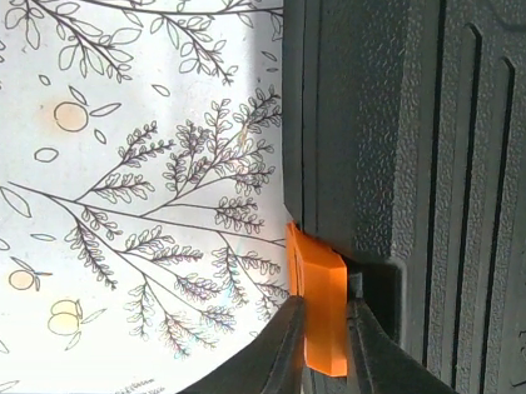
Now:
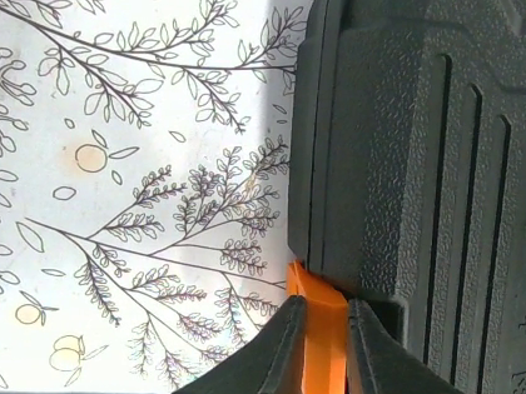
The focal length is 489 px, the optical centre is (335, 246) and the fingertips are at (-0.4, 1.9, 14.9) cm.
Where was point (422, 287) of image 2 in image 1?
[420, 247]
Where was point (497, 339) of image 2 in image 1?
[503, 297]
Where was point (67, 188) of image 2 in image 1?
[48, 149]
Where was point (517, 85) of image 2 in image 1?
[522, 22]
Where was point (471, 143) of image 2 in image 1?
[470, 90]
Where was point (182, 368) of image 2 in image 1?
[182, 329]
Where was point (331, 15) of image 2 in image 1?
out of view
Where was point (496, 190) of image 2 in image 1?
[499, 141]
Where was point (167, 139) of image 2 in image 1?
[150, 93]
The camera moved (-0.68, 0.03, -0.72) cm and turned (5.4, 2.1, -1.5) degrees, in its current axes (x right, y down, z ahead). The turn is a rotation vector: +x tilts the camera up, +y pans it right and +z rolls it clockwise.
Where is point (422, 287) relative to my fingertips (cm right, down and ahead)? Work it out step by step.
In image 1: (420, 247)
Lens distortion: small
With the camera's turn undone = (420, 247) rotated by (-5.4, -2.1, 1.5) degrees = (401, 295)
Parallax in x = 401 - 422 = -21 px
Pixels from centre = 401 - 335 = 66 px
Depth = (focal length * move right - pixels from centre * move ahead) / parallax = (489 * (-0.68) - 66 * (-0.72)) / (-21) = (-332.52 - (-47.52)) / (-21) = -285 / (-21) = 13.6 cm
Right of the camera = (x - centre x) * depth / focal length = (422 - 335) * 13.6 / 489 = 2.4 cm
Down from the camera = (y - centre y) * depth / focal length = (287 - 246) * 13.6 / 489 = 1.1 cm
Offset = (right, down, depth) - fingertips = (2.4, 1.1, 13.6) - (-0.4, 1.9, 14.9) = (2.8, -0.8, -1.3) cm
Between the fingers? maybe
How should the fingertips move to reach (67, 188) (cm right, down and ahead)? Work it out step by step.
In image 1: (48, 149)
Lens distortion: small
With the camera's turn undone = (48, 149) rotated by (-5.4, -2.1, 1.5) degrees = (30, 187)
Parallax in x = 30 - 67 = -37 px
Pixels from centre = 30 - 335 = -305 px
Depth = (focal length * move right - pixels from centre * move ahead) / parallax = (489 * (-0.68) - (-305) * (-0.72)) / (-37) = (-332.52 - 219.6) / (-37) = -552.12 / (-37) = 14.9 cm
Right of the camera = (x - centre x) * depth / focal length = (67 - 335) * 14.9 / 489 = -8.2 cm
Down from the camera = (y - centre y) * depth / focal length = (188 - 246) * 14.9 / 489 = -1.8 cm
Offset = (right, down, depth) - fingertips = (-8.2, -1.8, 14.9) - (-0.4, 1.9, 14.9) = (-7.8, -3.7, 0.0) cm
Between the fingers? no
